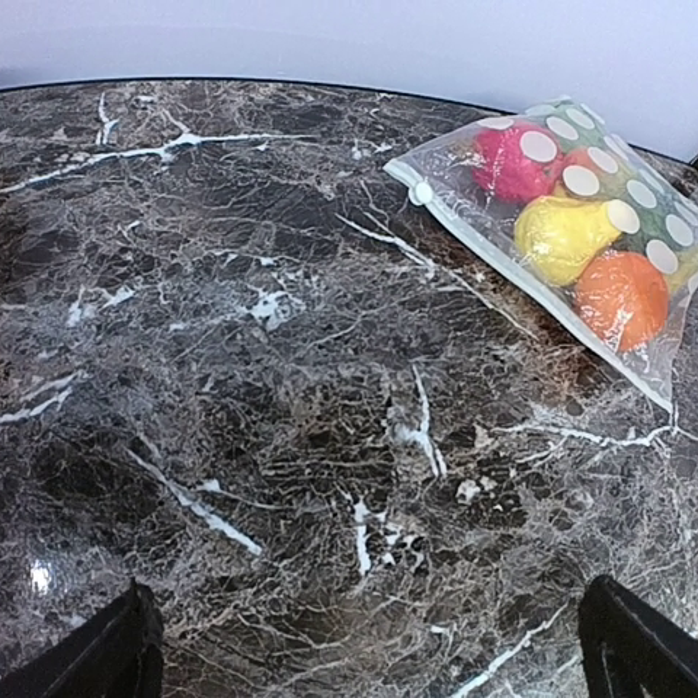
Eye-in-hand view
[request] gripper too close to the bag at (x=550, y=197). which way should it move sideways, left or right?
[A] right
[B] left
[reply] [B]
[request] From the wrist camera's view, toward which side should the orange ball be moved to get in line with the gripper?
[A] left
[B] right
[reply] [A]
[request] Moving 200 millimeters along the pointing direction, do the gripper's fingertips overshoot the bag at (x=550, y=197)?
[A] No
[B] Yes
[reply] [A]
